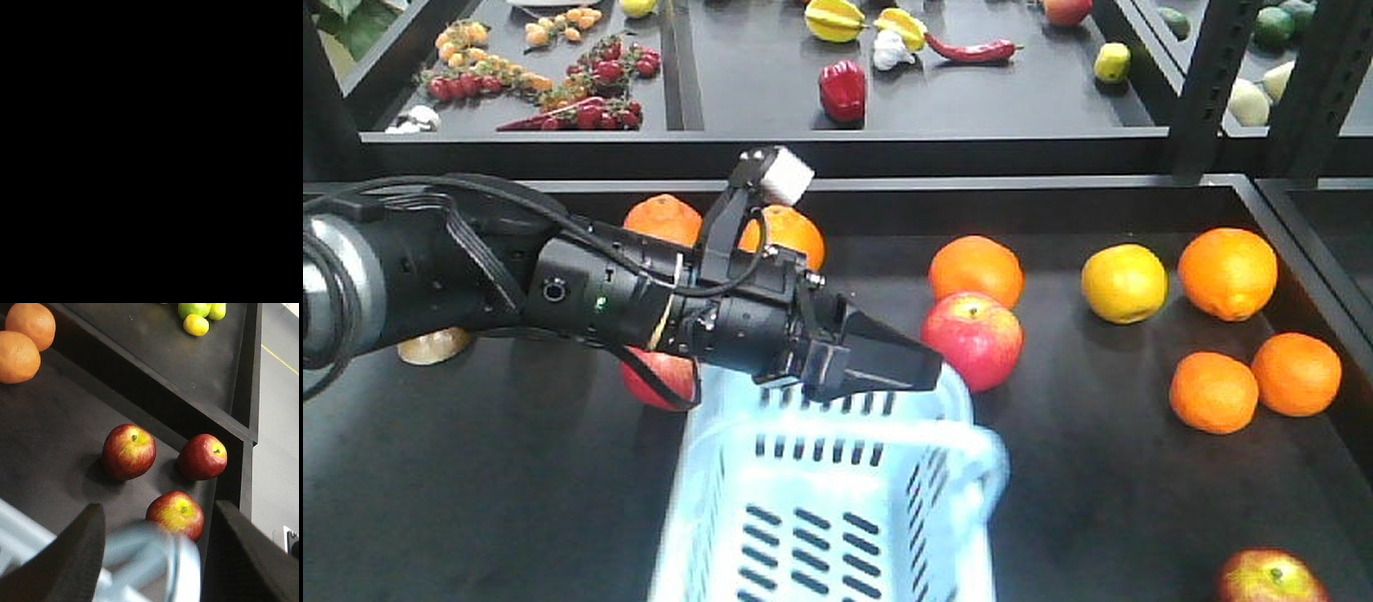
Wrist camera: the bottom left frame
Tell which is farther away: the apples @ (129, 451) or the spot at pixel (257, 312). spot at pixel (257, 312)
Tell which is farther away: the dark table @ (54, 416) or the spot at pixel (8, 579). dark table @ (54, 416)
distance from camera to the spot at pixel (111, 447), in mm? 452
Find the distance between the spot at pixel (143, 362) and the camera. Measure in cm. 59.0
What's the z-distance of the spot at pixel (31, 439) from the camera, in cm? 47.3
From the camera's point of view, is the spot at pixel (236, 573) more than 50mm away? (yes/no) Yes.
